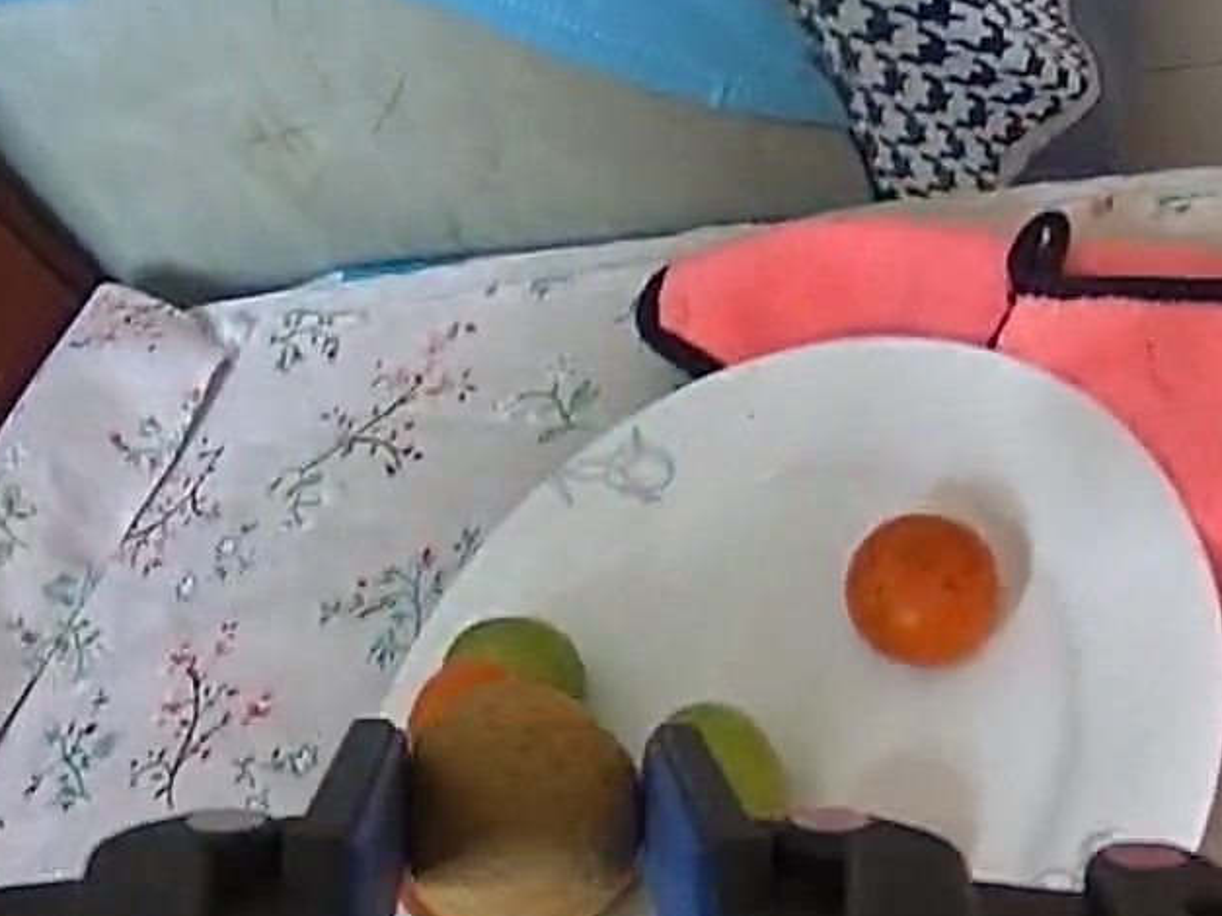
Q1. If the image is turned a quarter turn clockwise, does the small orange at (920, 587) end up lower or higher than the brown kiwi?
A1. Lower

Q2. Starting at the small orange at (920, 587) in the picture, which direction, left or right, leads horizontally to the brown kiwi?
A2. Left

Q3. If the lens is focused on the small orange at (920, 587), should I tell the photographer to turn the focus nearer or farther to sharpen the brown kiwi?
A3. Nearer

